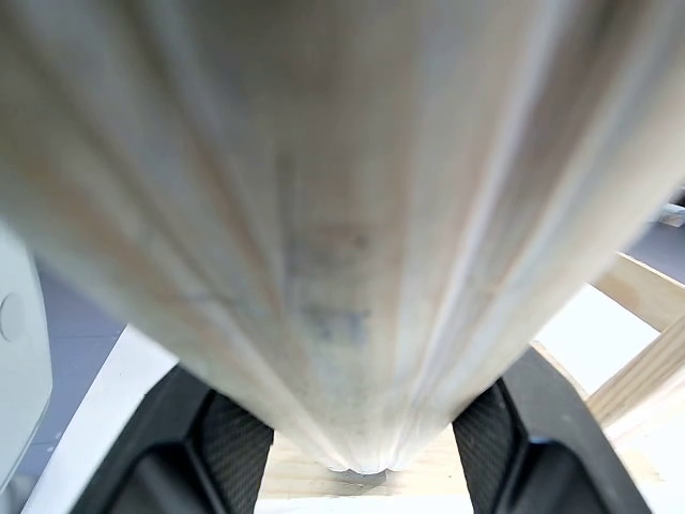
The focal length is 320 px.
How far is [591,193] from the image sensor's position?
0.069m

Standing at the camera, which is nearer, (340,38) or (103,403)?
(340,38)

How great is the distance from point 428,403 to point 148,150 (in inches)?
3.13

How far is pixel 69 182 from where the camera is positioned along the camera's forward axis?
59 mm

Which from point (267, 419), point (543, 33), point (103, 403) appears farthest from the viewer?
point (103, 403)

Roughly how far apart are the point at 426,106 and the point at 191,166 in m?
0.045

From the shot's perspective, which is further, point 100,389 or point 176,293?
point 100,389

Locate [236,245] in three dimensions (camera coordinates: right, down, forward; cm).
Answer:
(-2.2, -0.5, 6.0)

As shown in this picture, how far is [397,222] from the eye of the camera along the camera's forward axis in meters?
0.059

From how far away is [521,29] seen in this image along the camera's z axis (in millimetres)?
54

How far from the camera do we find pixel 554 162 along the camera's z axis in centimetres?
6.0

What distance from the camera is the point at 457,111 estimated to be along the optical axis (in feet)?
0.207

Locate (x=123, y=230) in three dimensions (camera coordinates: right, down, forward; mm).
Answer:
(-43, -8, 60)

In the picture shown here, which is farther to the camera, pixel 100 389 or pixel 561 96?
pixel 100 389

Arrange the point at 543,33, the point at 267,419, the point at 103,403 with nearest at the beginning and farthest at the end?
the point at 543,33 → the point at 267,419 → the point at 103,403

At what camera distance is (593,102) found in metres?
0.055

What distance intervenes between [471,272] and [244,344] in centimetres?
4.8

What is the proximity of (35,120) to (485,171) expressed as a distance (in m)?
0.081

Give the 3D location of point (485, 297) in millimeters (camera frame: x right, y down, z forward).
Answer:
(29, 6, 75)

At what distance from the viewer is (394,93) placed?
0.200ft

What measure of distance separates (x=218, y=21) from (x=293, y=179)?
1.19 inches

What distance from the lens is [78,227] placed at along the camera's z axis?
2.37 inches

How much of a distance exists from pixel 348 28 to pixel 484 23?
2.3 cm
